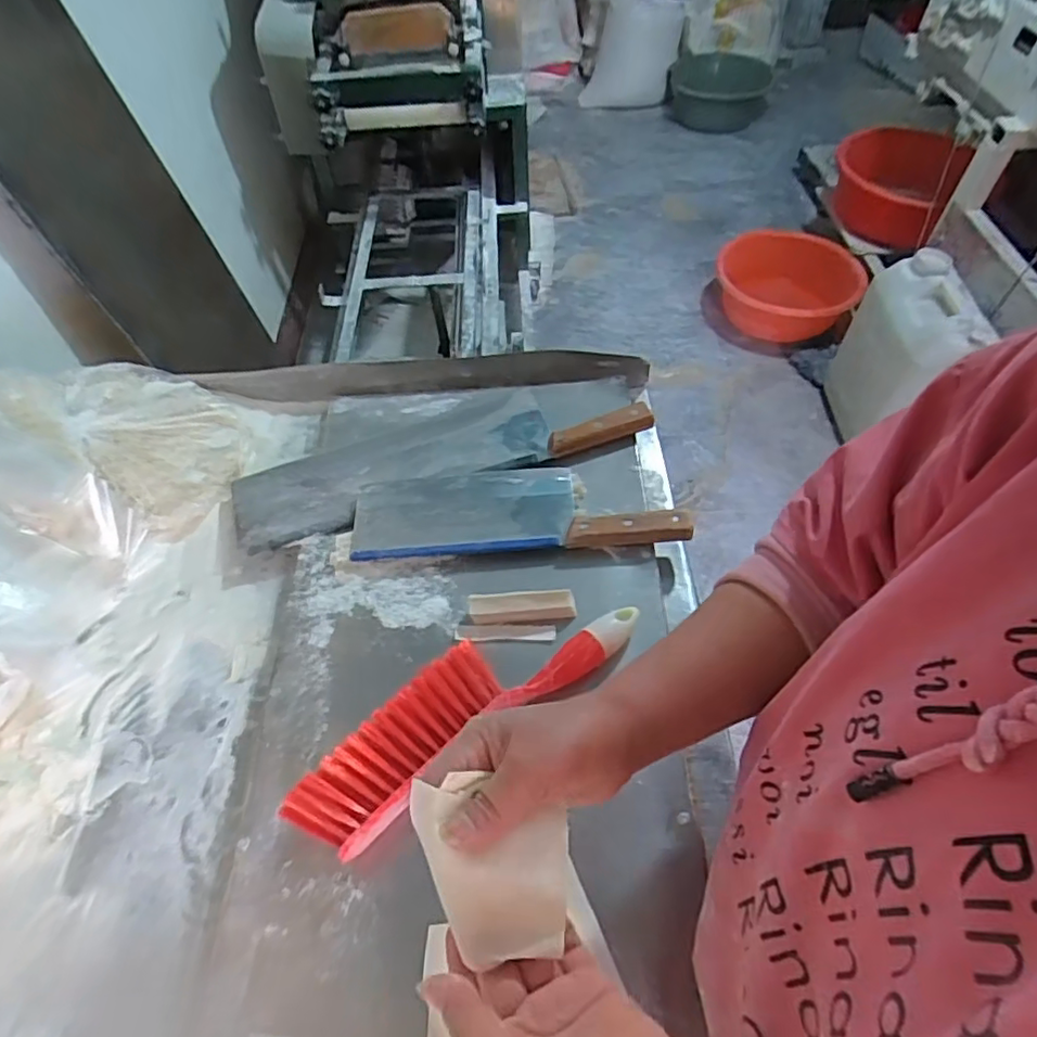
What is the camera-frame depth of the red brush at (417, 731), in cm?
52.5
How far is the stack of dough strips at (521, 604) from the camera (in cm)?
58.7
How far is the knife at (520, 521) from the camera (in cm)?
65.5
